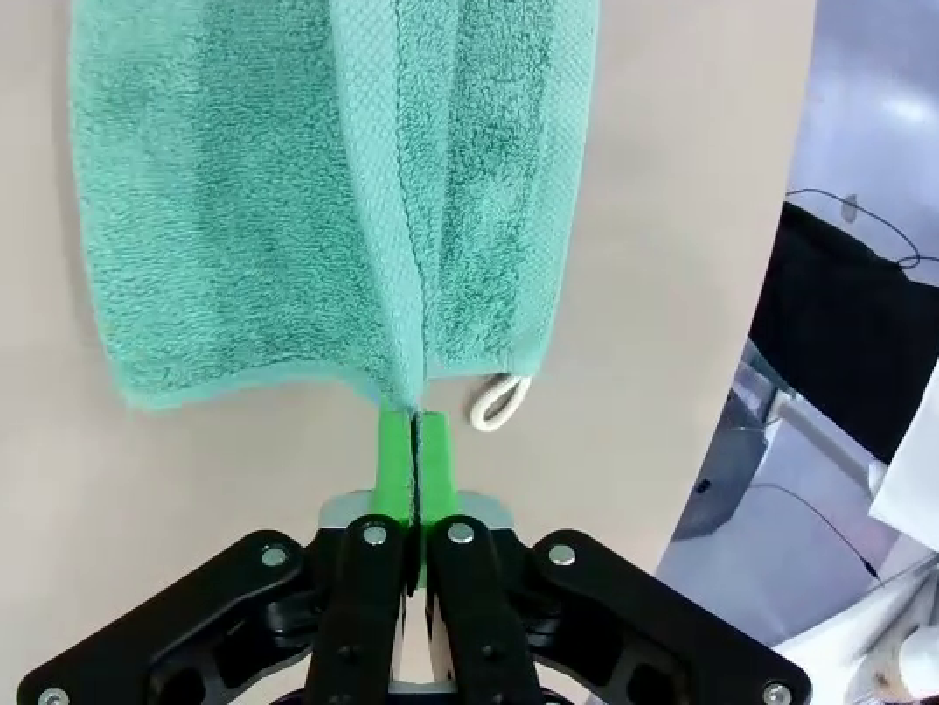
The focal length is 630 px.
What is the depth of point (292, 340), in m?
0.22
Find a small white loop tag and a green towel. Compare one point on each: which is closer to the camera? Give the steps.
Small white loop tag: pixel (502, 394), depth: about 26.8 cm
Green towel: pixel (308, 251), depth: about 20.6 cm
Depths: 20.6 < 26.8
Answer: green towel
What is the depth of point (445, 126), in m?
0.21
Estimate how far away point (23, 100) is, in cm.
18.0
